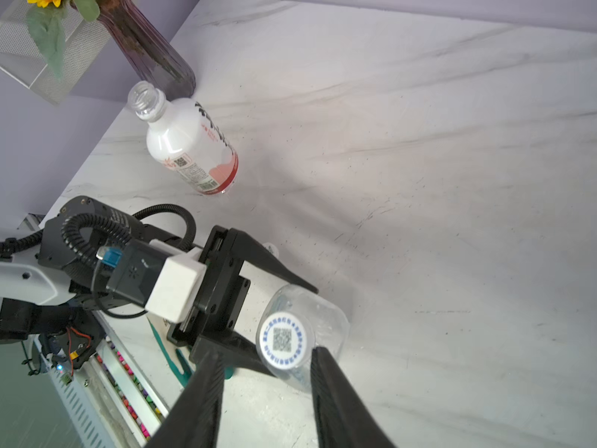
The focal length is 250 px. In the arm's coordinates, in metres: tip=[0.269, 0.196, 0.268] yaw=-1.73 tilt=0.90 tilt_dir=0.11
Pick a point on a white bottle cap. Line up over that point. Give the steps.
White bottle cap: pixel (284, 347)
Spot straight below the gripper: (297, 352)
Gap right in the image ≈ -0.007 m
Gap up in the image ≈ 0.002 m
Image right, in the arm's axes = (cos(yaw), sin(yaw)) = (cos(-1.73), sin(-1.73)) = (-0.159, -0.987)
Image up, in the arm's axes = (-sin(yaw), cos(yaw)) = (0.987, -0.159)
Move = gap right * image right + gap up * image up = -0.007 * (-0.159, -0.987) + 0.002 * (0.987, -0.159) = (0.003, 0.007) m
Goal = tip + move = (0.269, 0.196) + (0.003, 0.007) = (0.272, 0.203) m
Distance to move = sqrt(0.003^2 + 0.007^2) = 0.008 m
Already lined up (within 0.02 m)? 0.008 < 0.02, so yes
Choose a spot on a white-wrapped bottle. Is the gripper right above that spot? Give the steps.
White-wrapped bottle: pixel (187, 145)
Spot straight below the gripper: (297, 352)
Gap right in the image ≈ -0.107 m
Gap up in the image ≈ 0.170 m
Image right, in the arm's axes = (cos(yaw), sin(yaw)) = (cos(-1.73), sin(-1.73)) = (-0.159, -0.987)
Image up, in the arm's axes = (-sin(yaw), cos(yaw)) = (0.987, -0.159)
Move = gap right * image right + gap up * image up = -0.107 * (-0.159, -0.987) + 0.170 * (0.987, -0.159) = (0.185, 0.079) m
Goal = tip + move = (0.269, 0.196) + (0.185, 0.079) = (0.454, 0.275) m
Distance to move = sqrt(0.185^2 + 0.079^2) = 0.201 m
Lined up (within 0.02 m)? 0.201 >= 0.02, so no
